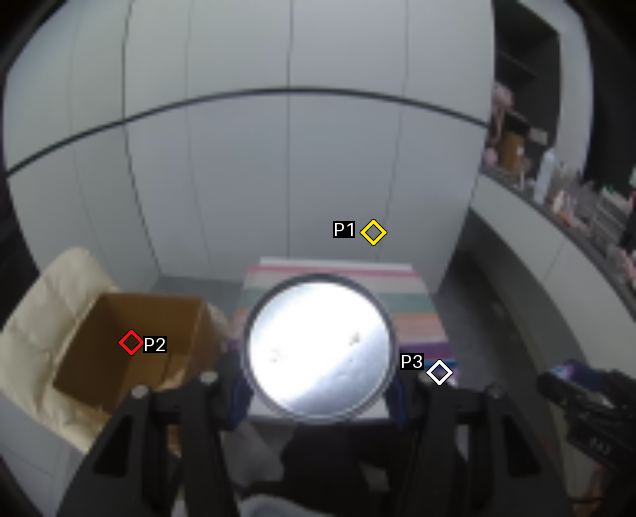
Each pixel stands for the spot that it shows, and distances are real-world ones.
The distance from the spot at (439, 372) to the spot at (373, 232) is 78.2 centimetres.
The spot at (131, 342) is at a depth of 50.3 centimetres.
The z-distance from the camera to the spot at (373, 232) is 115.8 centimetres.
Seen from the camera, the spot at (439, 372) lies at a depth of 50.4 centimetres.
